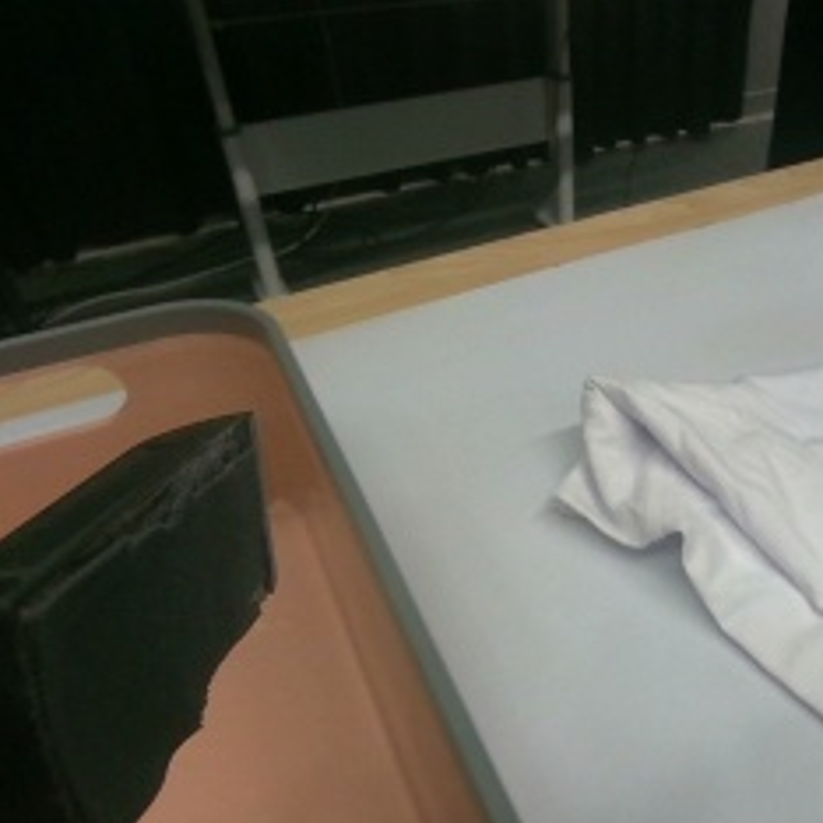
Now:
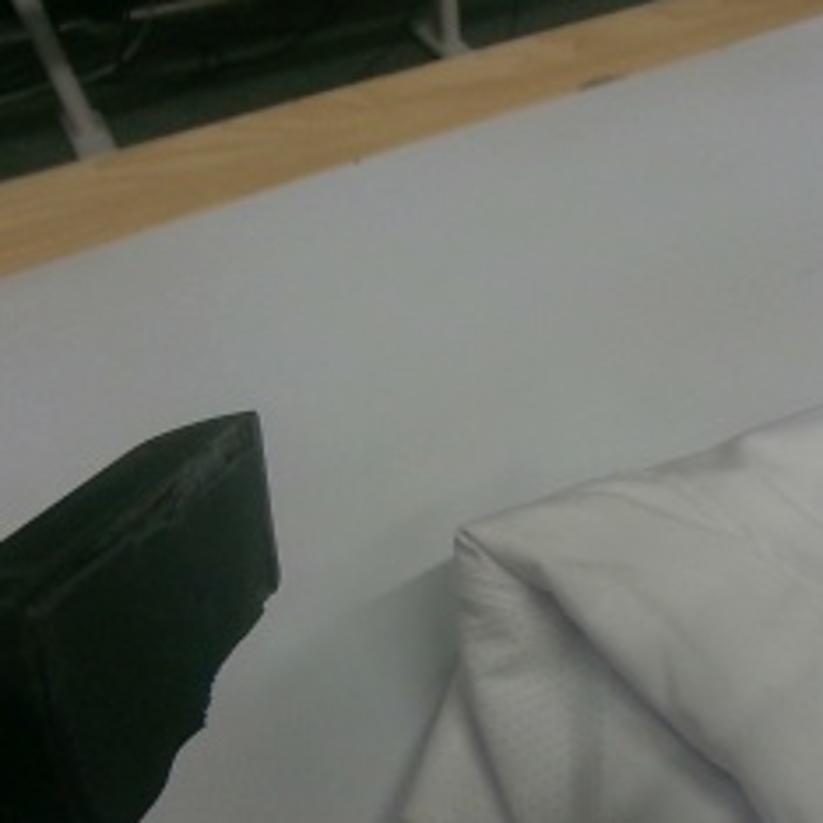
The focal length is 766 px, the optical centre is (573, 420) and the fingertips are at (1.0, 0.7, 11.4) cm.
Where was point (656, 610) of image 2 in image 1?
[684, 426]
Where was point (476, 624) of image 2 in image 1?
[591, 422]
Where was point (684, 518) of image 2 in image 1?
[706, 400]
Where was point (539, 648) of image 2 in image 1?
[622, 435]
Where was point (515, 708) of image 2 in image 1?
[608, 457]
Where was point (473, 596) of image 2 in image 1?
[591, 408]
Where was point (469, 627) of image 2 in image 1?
[588, 424]
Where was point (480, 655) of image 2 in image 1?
[592, 434]
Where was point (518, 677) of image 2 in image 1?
[611, 445]
